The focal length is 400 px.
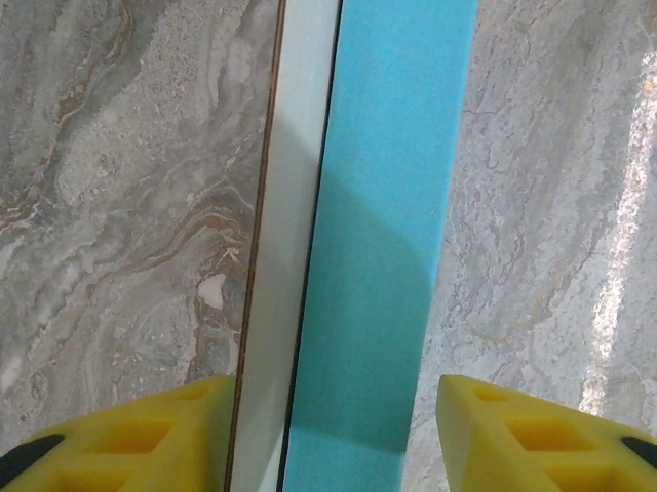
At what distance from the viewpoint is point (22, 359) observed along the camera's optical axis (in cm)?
28.5

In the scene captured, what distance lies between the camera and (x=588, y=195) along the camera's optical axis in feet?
0.621

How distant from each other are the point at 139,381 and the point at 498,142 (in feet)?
0.849

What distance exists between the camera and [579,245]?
192 mm

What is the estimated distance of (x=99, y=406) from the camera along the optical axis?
27.1 cm

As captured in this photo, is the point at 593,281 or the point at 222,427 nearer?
the point at 222,427

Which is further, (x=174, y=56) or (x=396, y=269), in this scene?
(x=174, y=56)

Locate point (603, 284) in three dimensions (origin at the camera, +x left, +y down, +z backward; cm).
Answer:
(-12.9, 1.8, -19.1)

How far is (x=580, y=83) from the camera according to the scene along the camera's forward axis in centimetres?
18.6

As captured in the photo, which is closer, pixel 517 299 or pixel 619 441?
pixel 619 441

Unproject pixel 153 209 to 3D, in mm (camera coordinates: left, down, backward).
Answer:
(111, -23, -248)

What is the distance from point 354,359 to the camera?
0.077 meters

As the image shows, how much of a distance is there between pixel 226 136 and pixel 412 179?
0.601 feet

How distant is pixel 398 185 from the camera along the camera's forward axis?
74mm

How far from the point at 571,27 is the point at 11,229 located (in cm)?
35.8

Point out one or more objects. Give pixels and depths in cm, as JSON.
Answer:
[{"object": "blue strip", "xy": [386, 246], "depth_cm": 7.5}]

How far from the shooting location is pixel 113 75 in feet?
0.809

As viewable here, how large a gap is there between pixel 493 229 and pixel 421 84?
0.146 metres
